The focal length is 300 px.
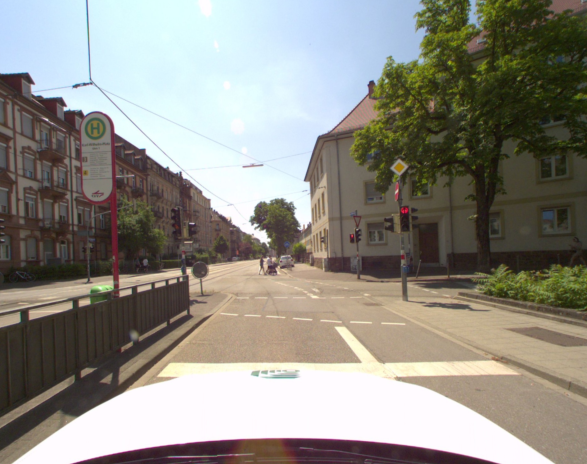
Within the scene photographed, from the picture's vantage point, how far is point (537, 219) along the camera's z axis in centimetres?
1856

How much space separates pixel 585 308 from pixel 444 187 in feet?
52.0

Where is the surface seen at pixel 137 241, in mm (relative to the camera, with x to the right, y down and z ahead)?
(-18469, 1159, 34215)

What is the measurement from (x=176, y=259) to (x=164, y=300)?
5296 cm

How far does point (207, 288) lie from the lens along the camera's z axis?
14376mm

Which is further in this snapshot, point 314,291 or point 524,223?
point 524,223

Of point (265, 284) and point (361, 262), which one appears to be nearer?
point (265, 284)

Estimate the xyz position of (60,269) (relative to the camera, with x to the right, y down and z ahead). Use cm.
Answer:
(-2046, 326, 2477)

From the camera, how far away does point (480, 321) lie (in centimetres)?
667

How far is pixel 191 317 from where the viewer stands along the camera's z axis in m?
6.89

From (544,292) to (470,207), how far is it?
48.0 ft

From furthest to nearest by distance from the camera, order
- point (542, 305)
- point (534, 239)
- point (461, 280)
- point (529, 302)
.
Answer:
point (534, 239) > point (461, 280) > point (529, 302) > point (542, 305)

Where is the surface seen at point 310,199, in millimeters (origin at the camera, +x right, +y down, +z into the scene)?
(1815, -3608, 35829)

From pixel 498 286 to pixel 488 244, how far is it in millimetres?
9399

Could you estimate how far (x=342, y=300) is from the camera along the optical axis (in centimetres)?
1015

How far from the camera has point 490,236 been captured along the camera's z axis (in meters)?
19.8

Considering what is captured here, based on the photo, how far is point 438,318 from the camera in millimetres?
7122

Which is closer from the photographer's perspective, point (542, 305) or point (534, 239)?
point (542, 305)

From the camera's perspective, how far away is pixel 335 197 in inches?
932

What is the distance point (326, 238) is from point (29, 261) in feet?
86.1

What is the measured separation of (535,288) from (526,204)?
46.5ft

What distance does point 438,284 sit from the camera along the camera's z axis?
13676 millimetres

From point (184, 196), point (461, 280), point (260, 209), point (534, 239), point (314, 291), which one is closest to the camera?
point (314, 291)
